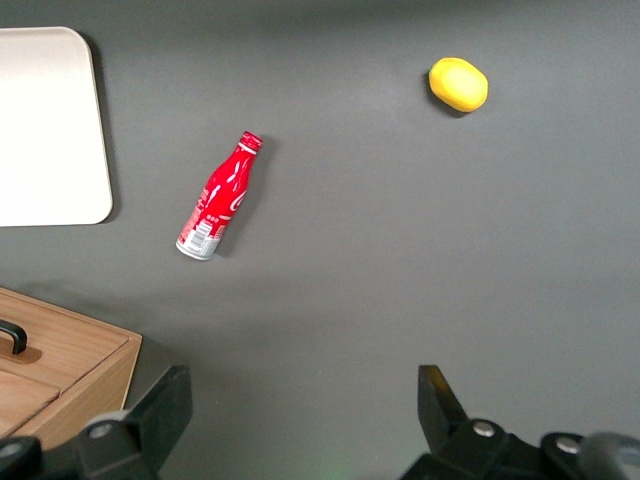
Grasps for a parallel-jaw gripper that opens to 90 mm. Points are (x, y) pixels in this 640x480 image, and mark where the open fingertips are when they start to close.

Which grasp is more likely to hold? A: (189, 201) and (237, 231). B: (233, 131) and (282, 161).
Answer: A

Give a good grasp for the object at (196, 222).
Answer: [[202, 182], [247, 208]]

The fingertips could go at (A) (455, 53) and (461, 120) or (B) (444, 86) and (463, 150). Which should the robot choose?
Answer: A

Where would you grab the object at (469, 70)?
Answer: [[439, 109], [471, 62]]

